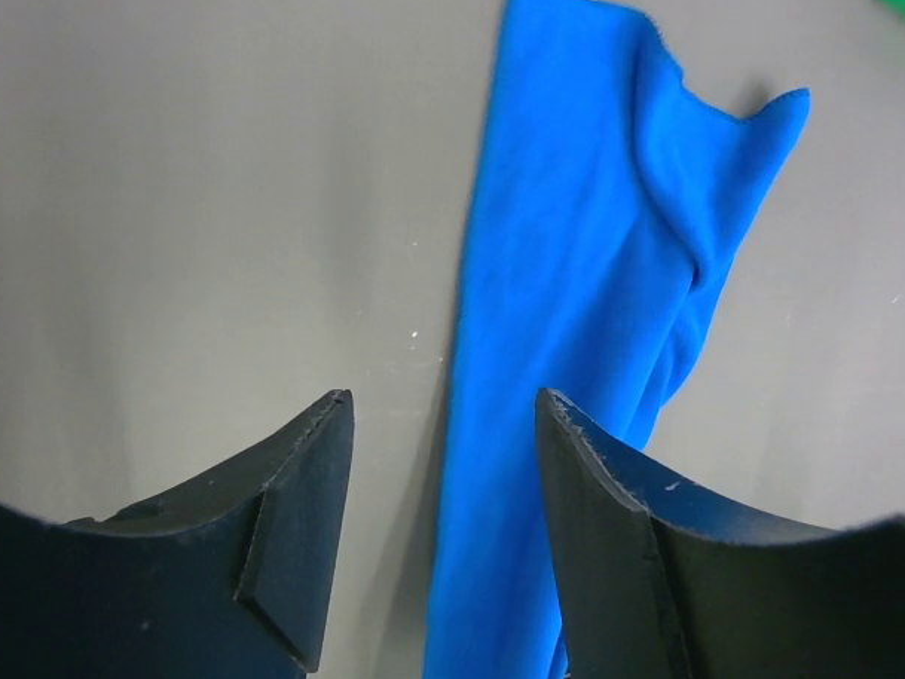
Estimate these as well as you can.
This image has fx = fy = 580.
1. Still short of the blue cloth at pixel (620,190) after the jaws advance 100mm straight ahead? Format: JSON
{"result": true}
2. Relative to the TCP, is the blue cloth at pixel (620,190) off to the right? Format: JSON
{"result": true}
